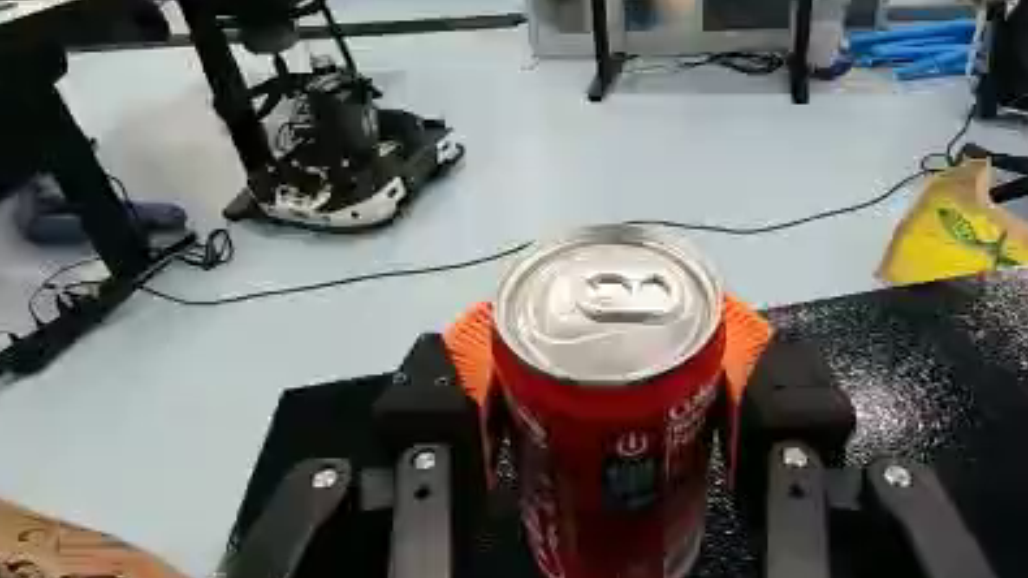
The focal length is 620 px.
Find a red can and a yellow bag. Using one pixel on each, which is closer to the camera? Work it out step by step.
Red can: at (607, 313), depth ≈ 15.0 cm
Yellow bag: at (953, 230), depth ≈ 142.6 cm
Compare the depths: 15.0 < 142.6
Answer: red can
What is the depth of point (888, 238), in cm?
177.6
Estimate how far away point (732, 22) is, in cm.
293.3
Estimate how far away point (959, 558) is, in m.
0.105
